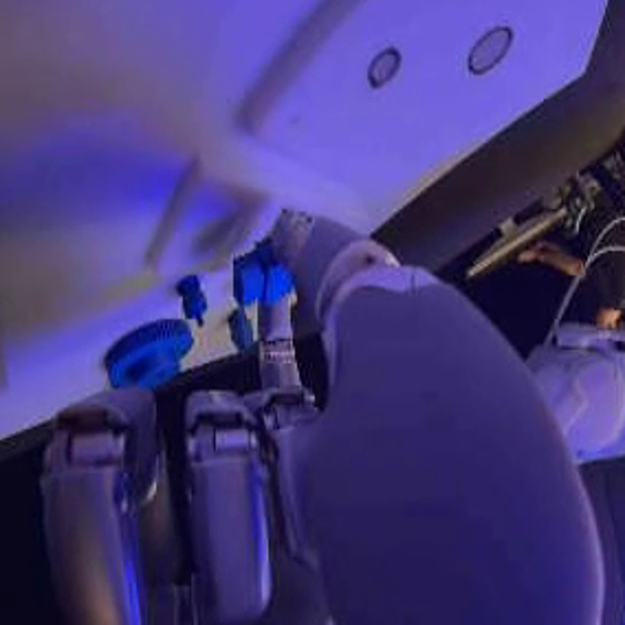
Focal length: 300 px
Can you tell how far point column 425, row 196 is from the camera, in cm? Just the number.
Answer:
22.5
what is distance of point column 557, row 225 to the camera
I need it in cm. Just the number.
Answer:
120.3
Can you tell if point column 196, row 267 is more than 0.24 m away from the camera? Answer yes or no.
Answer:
No.
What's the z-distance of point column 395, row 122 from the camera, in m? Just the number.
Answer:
0.119
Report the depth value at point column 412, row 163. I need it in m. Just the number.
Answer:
0.161
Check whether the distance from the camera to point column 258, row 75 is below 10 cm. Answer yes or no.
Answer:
Yes.
